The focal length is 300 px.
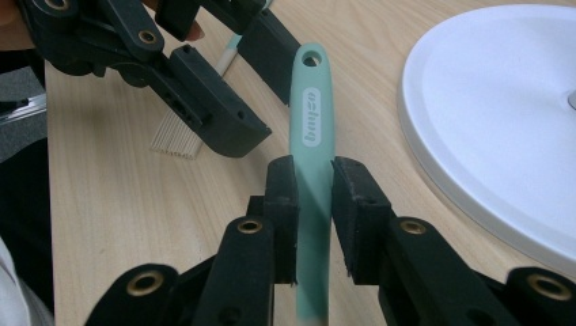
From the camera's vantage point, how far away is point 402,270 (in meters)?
0.061

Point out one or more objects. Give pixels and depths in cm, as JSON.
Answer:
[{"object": "mint-green handle", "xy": [310, 129], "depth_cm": 9.3}]

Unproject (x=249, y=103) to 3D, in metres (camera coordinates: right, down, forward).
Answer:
(-0.026, -0.040, 0.200)

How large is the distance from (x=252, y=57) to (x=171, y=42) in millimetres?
146

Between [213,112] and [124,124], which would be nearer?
[213,112]

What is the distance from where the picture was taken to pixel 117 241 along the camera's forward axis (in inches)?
6.00

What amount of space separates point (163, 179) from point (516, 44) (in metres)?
0.252

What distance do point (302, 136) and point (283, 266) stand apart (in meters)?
0.039

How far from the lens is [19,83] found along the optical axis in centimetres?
115.5

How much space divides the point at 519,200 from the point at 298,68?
128 mm

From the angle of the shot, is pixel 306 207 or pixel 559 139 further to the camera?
pixel 559 139

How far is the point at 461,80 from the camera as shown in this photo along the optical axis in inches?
7.42

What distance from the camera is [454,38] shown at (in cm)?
21.1

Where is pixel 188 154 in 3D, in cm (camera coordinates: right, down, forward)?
(-5.9, -0.5, 17.6)

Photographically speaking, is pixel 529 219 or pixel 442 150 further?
pixel 442 150

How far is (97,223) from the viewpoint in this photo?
158 millimetres

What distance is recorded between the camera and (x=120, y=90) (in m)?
0.215

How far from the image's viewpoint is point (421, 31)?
23.5 cm
